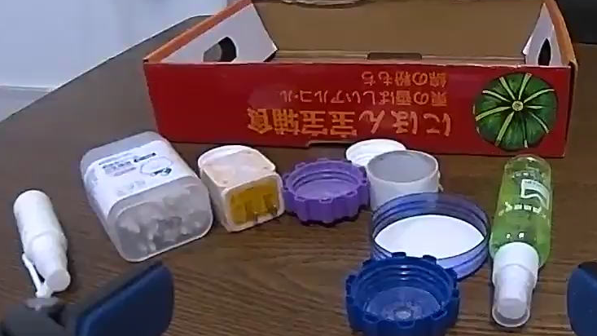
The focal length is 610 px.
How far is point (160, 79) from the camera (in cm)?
46.4
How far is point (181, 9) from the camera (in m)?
0.98
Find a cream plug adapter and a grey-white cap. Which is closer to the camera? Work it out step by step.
Cream plug adapter: pixel (239, 187), depth ~ 35.5 cm
Grey-white cap: pixel (401, 175), depth ~ 39.0 cm
Comparison: 35.5 < 39.0
Closer: cream plug adapter
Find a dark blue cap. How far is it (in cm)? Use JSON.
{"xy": [401, 302], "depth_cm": 28.7}
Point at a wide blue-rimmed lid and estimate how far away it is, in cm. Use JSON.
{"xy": [429, 236], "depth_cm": 34.5}
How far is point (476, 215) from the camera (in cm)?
35.0
